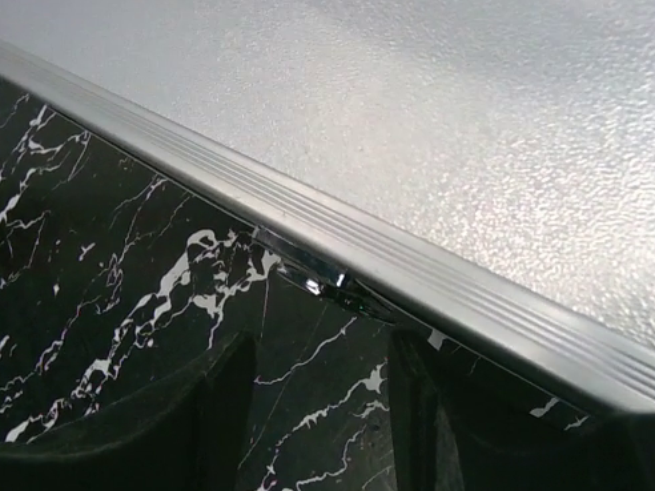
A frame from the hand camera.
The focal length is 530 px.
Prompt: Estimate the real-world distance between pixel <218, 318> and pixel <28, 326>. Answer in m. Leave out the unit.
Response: 0.163

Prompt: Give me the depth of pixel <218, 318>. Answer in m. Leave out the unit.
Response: 0.289

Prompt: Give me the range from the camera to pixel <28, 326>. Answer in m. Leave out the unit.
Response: 0.361

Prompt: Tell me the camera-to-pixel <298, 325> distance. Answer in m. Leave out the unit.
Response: 0.266

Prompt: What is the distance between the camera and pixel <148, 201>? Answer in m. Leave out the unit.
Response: 0.340

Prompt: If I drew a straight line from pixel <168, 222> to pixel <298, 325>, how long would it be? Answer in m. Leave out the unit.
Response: 0.117

